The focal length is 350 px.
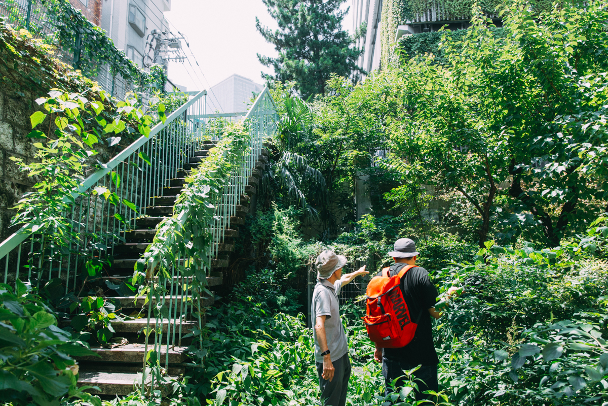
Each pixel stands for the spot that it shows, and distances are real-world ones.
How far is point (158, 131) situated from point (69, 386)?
4.36 meters

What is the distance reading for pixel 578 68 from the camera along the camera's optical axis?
4027 millimetres

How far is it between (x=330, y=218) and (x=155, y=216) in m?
4.09

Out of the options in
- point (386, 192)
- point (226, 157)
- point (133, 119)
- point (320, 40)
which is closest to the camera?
point (226, 157)

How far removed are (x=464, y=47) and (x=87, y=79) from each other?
4.54 meters

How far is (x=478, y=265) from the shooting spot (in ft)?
7.16

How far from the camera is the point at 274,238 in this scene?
559 centimetres

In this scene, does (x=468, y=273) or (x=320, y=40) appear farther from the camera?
(x=320, y=40)

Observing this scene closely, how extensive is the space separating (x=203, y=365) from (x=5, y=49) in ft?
12.5

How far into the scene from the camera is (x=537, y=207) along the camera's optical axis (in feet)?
13.8

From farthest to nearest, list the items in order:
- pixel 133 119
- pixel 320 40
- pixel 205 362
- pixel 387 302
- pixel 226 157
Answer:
pixel 320 40 > pixel 133 119 > pixel 226 157 > pixel 205 362 > pixel 387 302

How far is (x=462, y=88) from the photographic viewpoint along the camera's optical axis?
4.93m

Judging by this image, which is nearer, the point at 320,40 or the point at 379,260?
the point at 379,260

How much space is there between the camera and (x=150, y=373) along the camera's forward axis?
256 centimetres

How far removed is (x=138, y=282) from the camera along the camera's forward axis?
3.74 m

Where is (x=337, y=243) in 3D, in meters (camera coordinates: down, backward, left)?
(0.72, -6.21, -0.58)

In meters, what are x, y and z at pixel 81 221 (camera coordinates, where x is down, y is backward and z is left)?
(0.19, -3.77, 2.37)

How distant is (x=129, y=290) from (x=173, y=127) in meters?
3.04

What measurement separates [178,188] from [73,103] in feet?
10.9

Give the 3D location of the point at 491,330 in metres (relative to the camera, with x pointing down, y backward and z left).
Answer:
(0.79, -2.20, -1.17)

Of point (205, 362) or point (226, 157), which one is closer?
point (205, 362)

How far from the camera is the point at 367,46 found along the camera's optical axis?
62.1ft

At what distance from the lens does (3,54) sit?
368 centimetres
